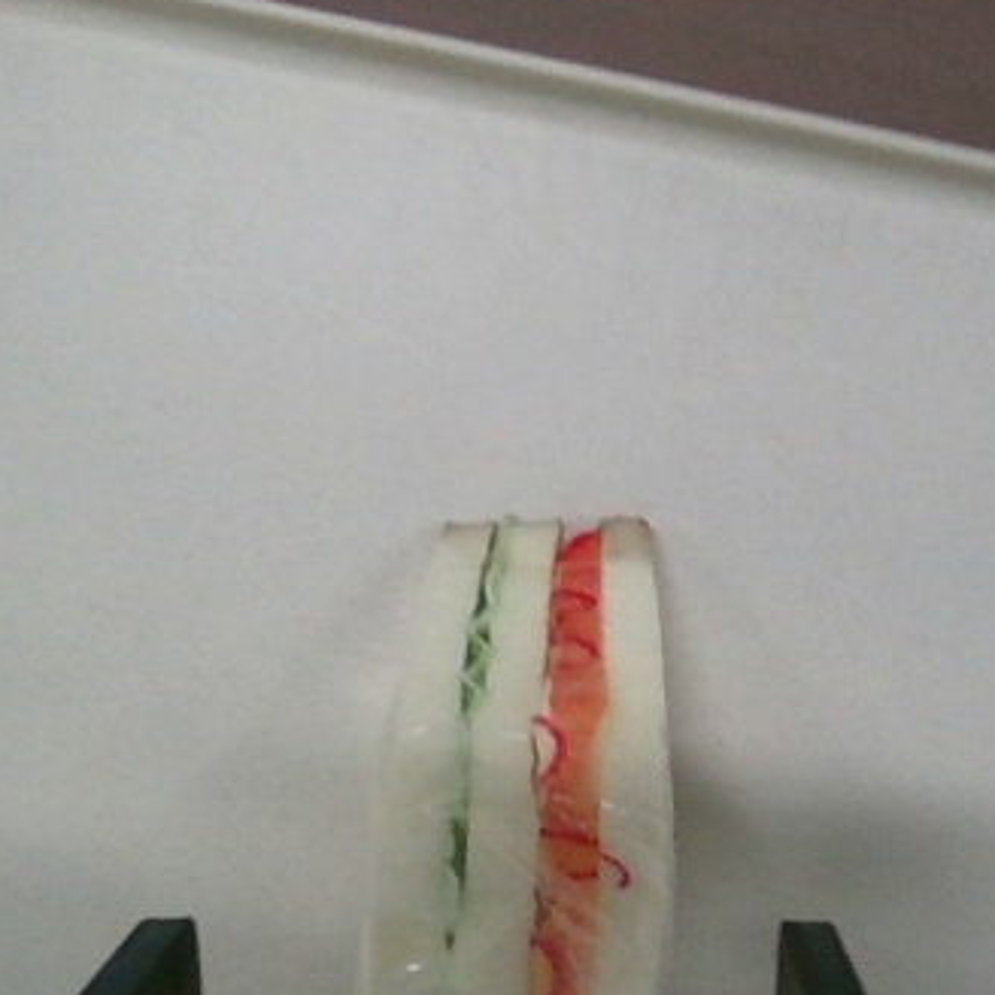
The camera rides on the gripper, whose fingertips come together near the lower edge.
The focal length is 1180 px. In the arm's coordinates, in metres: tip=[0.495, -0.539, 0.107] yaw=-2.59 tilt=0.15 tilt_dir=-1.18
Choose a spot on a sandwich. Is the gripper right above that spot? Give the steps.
Sandwich: at (517, 866)
Where the gripper would land: (506, 890)
Error right in the image ≈ 0.002 m
Error up in the image ≈ 0.003 m
Image right, in the arm's axes = (cos(yaw), sin(yaw)) = (cos(-2.59), sin(-2.59)) = (-0.852, -0.524)
Image up, in the arm's axes = (-sin(yaw), cos(yaw)) = (0.524, -0.852)
Move = error right × image right + error up × image up = 0.002 × (-0.852, -0.524) + 0.003 × (0.524, -0.852) = (0.000, -0.004) m
Target = tip + move = (0.495, -0.539) + (0.000, -0.004) = (0.495, -0.543) m
Length of the move = √(0.000² + (-0.004)²) = 0.004 m
Lined up (within 0.02 m)? 0.004 < 0.02, so yes
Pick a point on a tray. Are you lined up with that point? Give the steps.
Tray: at (62, 441)
Where the gripper would land: (506, 890)
Error right in the image ≈ -0.100 m
Error up in the image ≈ 0.082 m
Image right, in the arm's axes = (cos(yaw), sin(yaw)) = (cos(-2.59), sin(-2.59)) = (-0.852, -0.524)
Image up, in the arm's axes = (-sin(yaw), cos(yaw)) = (0.524, -0.852)
Move = error right × image right + error up × image up = -0.100 × (-0.852, -0.524) + 0.082 × (0.524, -0.852) = (0.128, -0.017) m
Target = tip + move = (0.495, -0.539) + (0.128, -0.017) = (0.623, -0.556) m
Length of the move = √(0.128² + (-0.017)²) = 0.129 m
Lined up (within 0.02 m)? 0.129 ≥ 0.02, so no
